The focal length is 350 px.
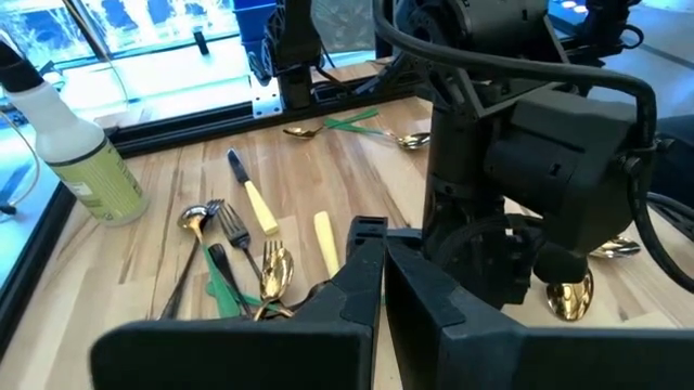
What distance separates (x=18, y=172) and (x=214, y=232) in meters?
2.473

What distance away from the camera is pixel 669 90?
81.38 inches

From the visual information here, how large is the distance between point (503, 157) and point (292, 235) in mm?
315

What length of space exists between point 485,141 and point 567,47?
728 mm

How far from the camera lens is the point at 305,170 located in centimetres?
56.2

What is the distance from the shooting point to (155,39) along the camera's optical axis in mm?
3163

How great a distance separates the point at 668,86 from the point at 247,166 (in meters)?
2.658

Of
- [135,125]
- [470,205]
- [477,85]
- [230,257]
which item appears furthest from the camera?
[135,125]

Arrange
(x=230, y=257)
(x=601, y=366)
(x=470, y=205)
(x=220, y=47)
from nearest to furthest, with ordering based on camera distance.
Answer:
(x=601, y=366), (x=470, y=205), (x=230, y=257), (x=220, y=47)

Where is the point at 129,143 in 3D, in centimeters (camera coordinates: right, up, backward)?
(-40.2, 10.1, -63.4)

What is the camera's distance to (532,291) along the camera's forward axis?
0.374 m

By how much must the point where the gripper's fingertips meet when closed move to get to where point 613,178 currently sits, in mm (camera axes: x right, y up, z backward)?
(118, 29, -60)

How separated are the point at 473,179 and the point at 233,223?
345 millimetres

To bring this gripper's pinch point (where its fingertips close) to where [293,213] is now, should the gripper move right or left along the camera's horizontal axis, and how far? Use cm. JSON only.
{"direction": "left", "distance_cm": 9.0}

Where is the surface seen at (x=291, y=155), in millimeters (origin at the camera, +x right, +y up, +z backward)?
(-100, 74, -595)

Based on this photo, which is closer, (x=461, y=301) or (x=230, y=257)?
(x=461, y=301)

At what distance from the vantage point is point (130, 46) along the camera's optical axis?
3142 mm

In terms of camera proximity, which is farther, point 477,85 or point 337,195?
point 337,195

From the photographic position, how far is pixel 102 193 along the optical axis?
45.7 cm

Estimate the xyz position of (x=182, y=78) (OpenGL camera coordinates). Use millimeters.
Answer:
(-1386, 998, -2882)

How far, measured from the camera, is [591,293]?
35.5cm

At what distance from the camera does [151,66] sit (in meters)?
3.138

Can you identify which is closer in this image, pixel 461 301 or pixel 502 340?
pixel 502 340

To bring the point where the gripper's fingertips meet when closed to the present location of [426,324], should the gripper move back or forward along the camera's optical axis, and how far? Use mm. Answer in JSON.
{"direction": "back", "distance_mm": 44}

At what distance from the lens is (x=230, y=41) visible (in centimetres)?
337.7

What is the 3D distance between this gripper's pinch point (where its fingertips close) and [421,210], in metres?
0.376

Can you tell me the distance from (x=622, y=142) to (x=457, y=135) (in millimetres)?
89
